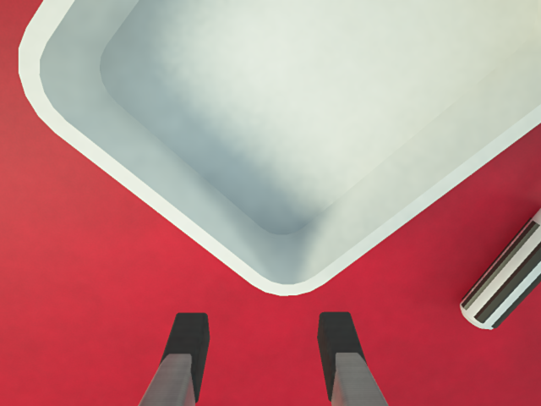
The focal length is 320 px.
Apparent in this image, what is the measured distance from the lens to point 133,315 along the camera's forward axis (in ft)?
0.635

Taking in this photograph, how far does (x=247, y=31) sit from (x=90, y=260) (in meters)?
0.143

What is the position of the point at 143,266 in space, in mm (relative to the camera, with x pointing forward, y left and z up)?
(178, 72, -36)

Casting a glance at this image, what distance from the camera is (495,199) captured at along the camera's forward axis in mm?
167

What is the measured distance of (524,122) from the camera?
0.106m

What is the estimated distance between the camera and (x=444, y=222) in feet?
0.564

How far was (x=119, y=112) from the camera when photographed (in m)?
0.133

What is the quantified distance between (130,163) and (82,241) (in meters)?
0.084

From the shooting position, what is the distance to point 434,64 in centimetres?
13.5

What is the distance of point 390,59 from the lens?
13.3cm

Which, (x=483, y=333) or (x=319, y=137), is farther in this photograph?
(x=483, y=333)

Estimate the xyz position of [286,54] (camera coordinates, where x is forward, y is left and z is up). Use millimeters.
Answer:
(131, -6, 61)

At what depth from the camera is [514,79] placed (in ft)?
0.400

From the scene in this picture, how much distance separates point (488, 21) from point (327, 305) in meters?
0.160

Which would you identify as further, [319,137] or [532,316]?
[532,316]

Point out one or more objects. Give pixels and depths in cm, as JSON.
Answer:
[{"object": "tray", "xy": [306, 109], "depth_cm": 14.1}, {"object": "screwdriver", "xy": [528, 258], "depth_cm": 16.2}]

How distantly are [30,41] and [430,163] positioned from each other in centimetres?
14.0
